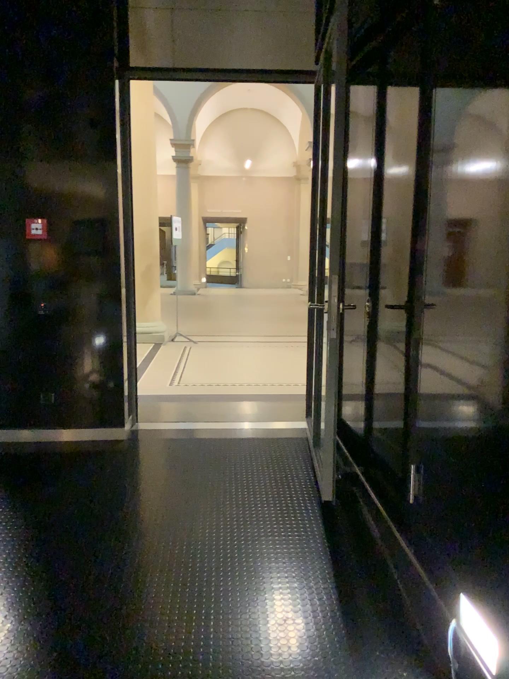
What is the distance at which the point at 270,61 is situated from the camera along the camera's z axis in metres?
4.05

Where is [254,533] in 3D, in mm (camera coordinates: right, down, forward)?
(5, 996, 2787)

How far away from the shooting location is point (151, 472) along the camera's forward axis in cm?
349

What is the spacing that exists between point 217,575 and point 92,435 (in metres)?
1.83

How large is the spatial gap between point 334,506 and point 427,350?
1.24 metres

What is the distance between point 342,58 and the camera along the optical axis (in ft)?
8.77

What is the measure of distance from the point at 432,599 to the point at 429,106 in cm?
182

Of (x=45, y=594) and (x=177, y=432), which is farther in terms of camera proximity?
(x=177, y=432)

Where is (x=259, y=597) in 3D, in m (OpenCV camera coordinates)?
(0.03, 1.10, 2.33)

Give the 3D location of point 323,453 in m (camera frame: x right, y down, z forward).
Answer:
(0.42, 0.73, 3.36)

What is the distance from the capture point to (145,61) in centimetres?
415

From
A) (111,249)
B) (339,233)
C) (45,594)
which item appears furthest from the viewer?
(111,249)

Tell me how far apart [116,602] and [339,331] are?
63.1 inches

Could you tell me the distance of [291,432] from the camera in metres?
4.27

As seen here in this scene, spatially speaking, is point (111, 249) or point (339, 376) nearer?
point (339, 376)

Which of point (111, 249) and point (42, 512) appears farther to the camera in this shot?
point (111, 249)

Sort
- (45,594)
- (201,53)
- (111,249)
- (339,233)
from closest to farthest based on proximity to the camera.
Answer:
(45,594), (339,233), (111,249), (201,53)

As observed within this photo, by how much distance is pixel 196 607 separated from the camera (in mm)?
2262

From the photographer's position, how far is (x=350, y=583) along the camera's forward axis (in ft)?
7.98

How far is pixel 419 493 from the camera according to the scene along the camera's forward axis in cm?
225

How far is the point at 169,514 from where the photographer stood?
296cm

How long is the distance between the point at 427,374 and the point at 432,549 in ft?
2.16

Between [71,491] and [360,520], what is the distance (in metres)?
1.60
